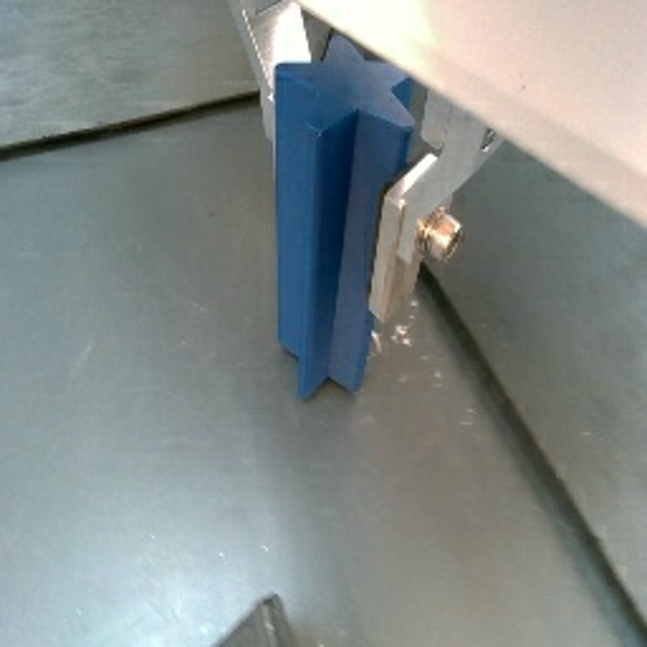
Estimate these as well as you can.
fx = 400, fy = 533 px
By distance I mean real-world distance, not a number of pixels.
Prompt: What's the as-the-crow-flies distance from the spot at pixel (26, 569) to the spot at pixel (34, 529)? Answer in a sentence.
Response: From the spot at pixel (26, 569) to the spot at pixel (34, 529) it is 1.1 cm.

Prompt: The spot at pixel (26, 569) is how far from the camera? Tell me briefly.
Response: The spot at pixel (26, 569) sits 14.3 cm from the camera.

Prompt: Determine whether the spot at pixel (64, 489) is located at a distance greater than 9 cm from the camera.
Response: yes

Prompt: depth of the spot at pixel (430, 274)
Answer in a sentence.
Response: From the viewpoint of this photo, the spot at pixel (430, 274) is 21.4 cm away.

